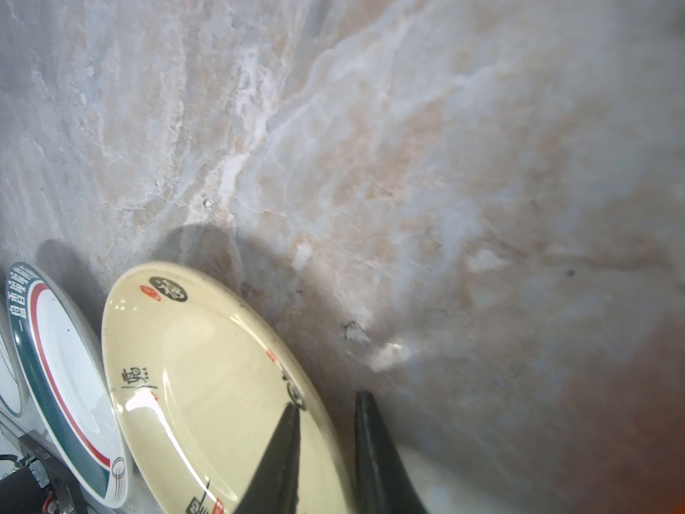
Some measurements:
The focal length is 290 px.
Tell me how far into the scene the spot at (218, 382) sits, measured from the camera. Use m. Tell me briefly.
Looks like 0.133 m.
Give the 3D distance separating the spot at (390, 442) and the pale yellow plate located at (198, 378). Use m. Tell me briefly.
0.107 m
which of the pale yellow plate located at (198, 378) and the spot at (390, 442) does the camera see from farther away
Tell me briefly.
The more distant is the pale yellow plate located at (198, 378).
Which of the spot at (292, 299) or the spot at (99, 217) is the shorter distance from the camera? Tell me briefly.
It's the spot at (292, 299).
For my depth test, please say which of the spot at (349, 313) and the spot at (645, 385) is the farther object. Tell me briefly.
The spot at (349, 313) is the more distant one.
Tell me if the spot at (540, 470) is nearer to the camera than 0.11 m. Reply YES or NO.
YES
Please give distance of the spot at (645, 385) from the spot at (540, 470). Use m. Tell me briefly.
It's about 0.032 m.
